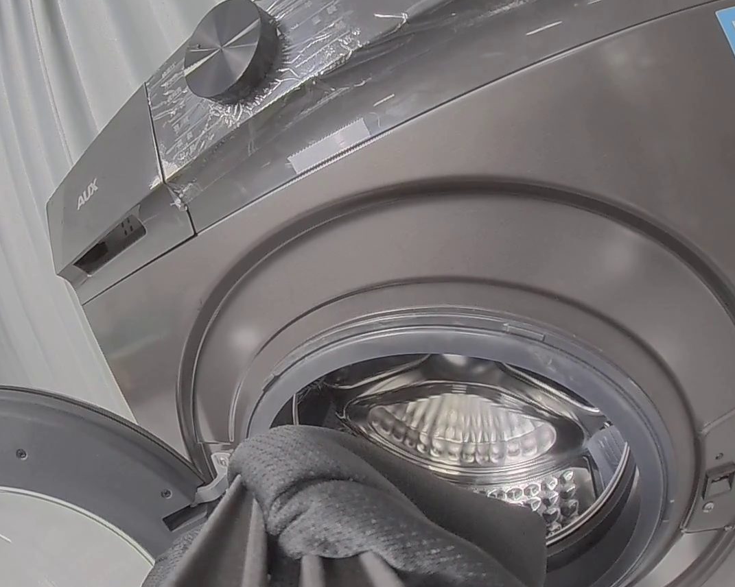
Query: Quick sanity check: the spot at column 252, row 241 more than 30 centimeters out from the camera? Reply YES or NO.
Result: NO
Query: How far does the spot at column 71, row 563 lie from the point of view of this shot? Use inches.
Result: 7.7 inches
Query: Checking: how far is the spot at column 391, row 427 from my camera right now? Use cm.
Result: 58.1 centimeters
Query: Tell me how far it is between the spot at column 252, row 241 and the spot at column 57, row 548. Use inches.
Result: 12.7 inches
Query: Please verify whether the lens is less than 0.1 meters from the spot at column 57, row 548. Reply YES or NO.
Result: NO
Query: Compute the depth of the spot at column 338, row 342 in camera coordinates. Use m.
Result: 0.215 meters
